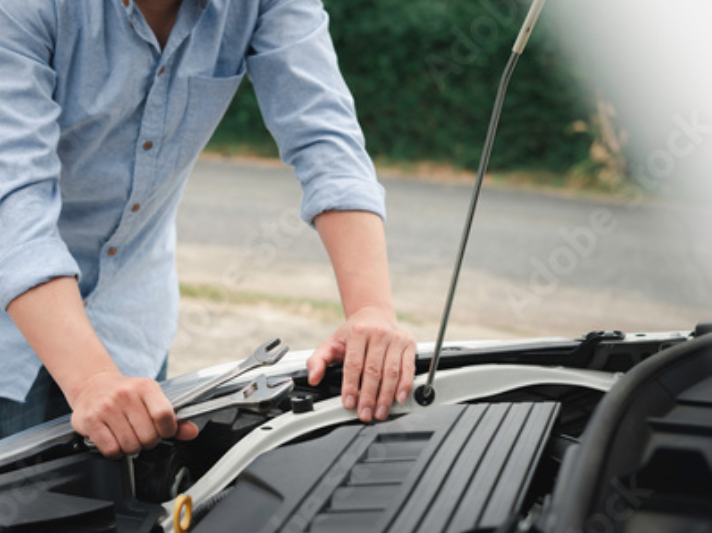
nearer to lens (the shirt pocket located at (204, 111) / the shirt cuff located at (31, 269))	shirt cuff
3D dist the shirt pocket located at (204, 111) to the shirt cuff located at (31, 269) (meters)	0.467
